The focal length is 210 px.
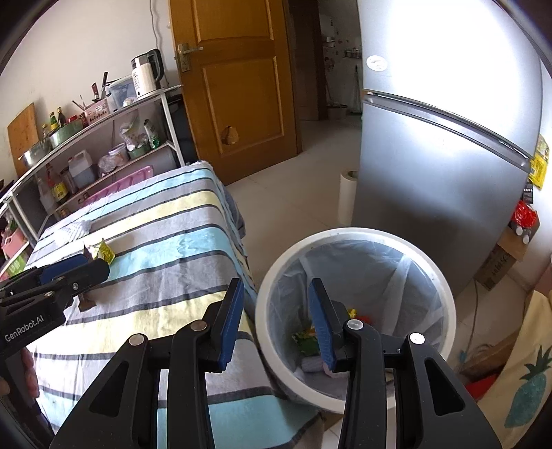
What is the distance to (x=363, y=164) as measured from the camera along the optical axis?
57.9 cm

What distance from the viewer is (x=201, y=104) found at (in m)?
0.998

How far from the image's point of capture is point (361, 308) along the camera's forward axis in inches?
13.45

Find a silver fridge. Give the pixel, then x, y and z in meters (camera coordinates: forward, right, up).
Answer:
(449, 155), at (0.333, 0.392, 0.171)

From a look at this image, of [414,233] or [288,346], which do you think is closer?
[288,346]

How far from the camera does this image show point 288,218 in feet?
3.523

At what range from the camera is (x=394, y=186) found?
1.691ft

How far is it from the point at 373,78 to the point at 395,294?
0.505 metres

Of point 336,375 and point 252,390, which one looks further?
point 336,375

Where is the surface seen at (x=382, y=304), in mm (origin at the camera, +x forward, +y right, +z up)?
(313, 183, -123)

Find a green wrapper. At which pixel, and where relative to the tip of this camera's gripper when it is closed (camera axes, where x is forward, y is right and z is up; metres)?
(307, 340), offset (0.182, 0.053, -0.140)

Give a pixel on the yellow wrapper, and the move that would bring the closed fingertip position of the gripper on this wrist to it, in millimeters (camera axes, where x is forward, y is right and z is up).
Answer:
(104,252), offset (101, -244, 7)

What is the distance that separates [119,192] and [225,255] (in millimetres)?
382

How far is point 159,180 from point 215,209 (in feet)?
0.672

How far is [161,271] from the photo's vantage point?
21.7cm

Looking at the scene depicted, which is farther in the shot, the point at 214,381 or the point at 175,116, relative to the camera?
the point at 175,116

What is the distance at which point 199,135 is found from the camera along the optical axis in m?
1.100

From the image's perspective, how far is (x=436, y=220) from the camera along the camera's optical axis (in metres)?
0.437

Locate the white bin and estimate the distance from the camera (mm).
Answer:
[345,233], 291 mm

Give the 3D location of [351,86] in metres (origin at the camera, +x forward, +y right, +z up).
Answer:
(2.700, 1.259, 2.377)

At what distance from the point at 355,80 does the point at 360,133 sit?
158.9 cm

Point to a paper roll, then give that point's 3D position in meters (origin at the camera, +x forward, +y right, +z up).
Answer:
(347, 197), at (0.878, 0.316, 0.151)
